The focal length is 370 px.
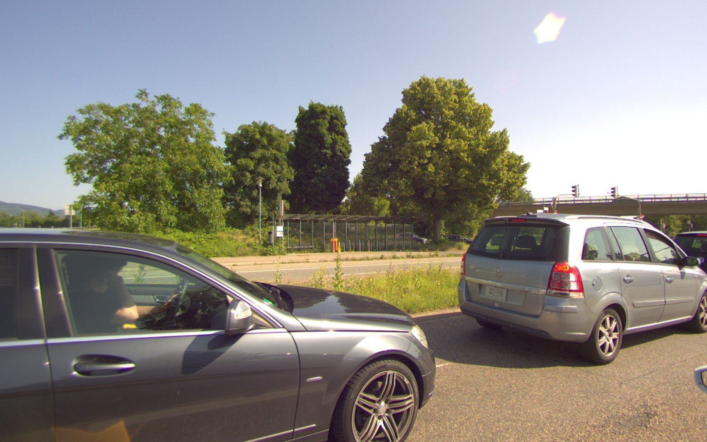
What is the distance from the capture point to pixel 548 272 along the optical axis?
3904mm

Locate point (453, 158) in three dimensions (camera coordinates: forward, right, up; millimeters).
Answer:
(32001, 8693, 5239)

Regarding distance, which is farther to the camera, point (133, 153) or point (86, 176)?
point (86, 176)

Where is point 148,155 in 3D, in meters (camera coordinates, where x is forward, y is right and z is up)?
(23.91, -13.26, 4.08)

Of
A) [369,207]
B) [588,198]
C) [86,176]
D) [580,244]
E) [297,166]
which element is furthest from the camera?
[588,198]

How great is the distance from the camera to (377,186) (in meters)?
29.3

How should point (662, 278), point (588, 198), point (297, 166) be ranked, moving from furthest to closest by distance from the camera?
point (588, 198), point (297, 166), point (662, 278)

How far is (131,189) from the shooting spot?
2300cm

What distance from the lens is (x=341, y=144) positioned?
112 feet

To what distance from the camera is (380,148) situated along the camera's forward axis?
3108 centimetres

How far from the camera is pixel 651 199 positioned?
6191 centimetres

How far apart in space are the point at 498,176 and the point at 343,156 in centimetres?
1383

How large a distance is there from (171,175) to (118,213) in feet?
15.0

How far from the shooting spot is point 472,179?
96.0 ft

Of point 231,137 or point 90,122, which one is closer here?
point 90,122

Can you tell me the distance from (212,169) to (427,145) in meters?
16.1

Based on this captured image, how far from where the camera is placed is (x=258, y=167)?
28.9 meters

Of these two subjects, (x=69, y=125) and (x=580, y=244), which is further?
(x=69, y=125)

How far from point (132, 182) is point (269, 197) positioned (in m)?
11.9

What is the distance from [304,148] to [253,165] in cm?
545

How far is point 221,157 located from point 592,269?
2736 centimetres

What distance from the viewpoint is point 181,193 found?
24.8 meters

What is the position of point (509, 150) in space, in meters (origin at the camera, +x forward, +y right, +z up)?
(31.45, 13.35, 5.76)
